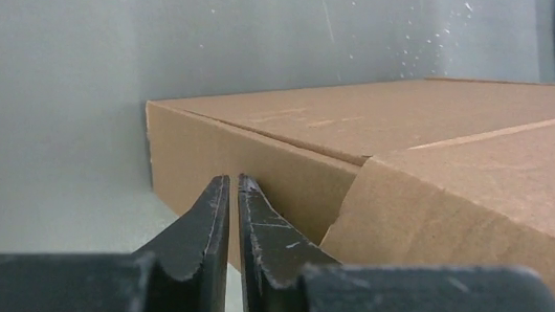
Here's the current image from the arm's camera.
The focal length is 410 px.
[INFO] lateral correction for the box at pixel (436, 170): Right.
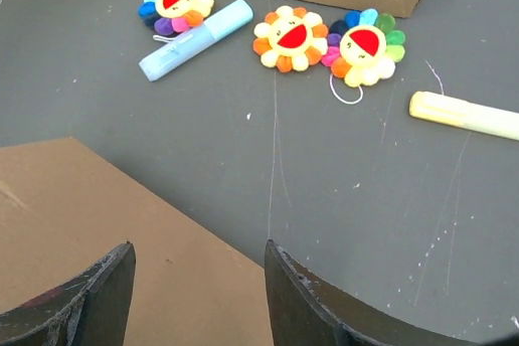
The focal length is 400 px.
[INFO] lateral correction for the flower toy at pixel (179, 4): Left.
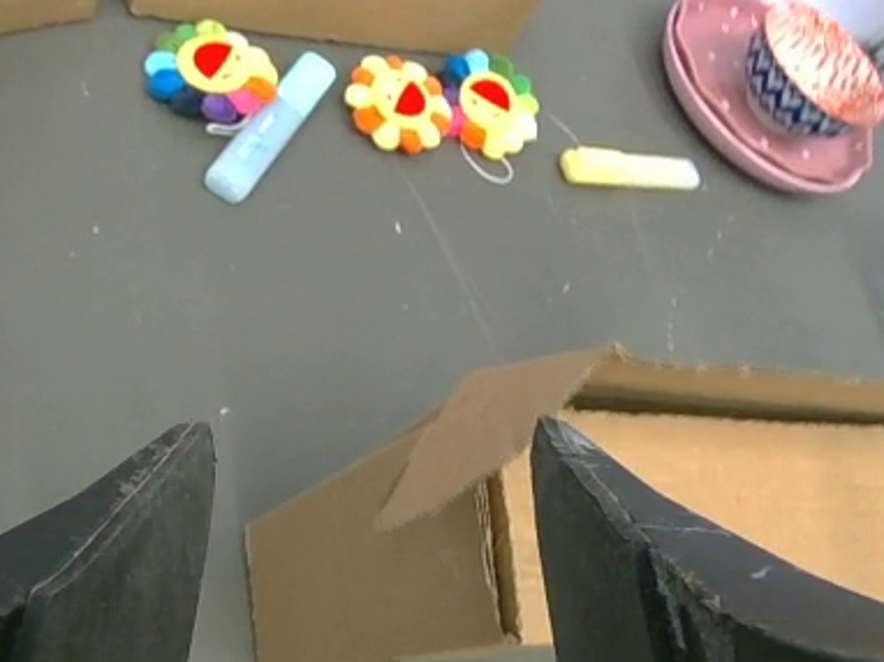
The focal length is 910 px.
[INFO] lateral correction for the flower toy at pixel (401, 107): Right.
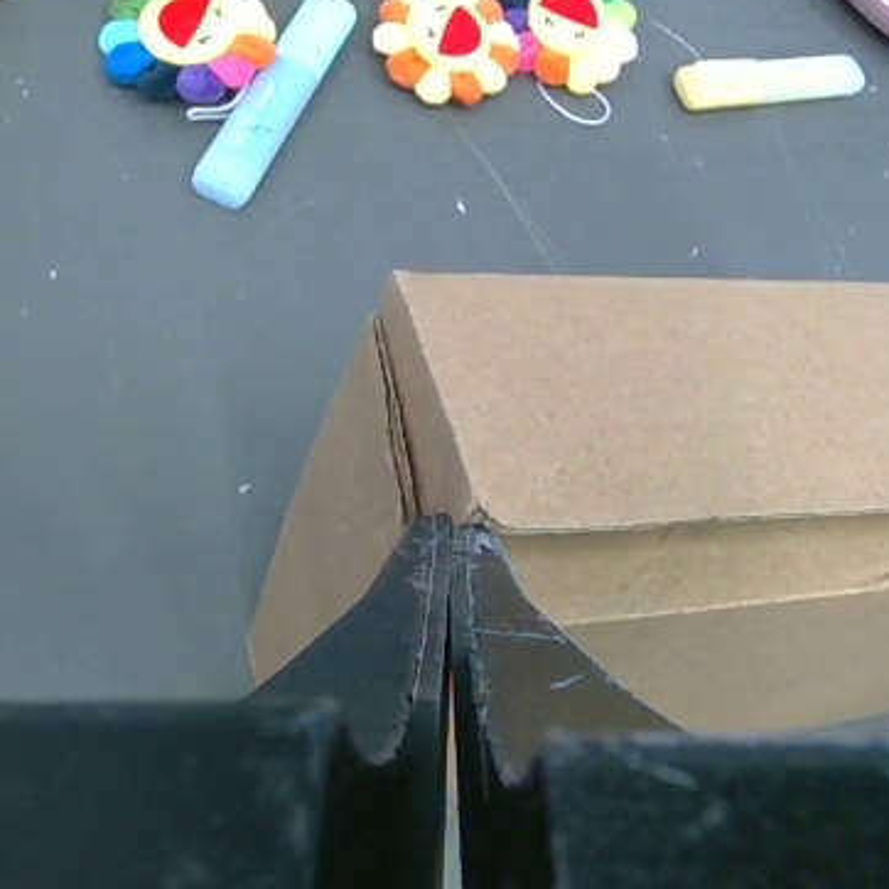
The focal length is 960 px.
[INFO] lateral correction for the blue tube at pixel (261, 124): Left.
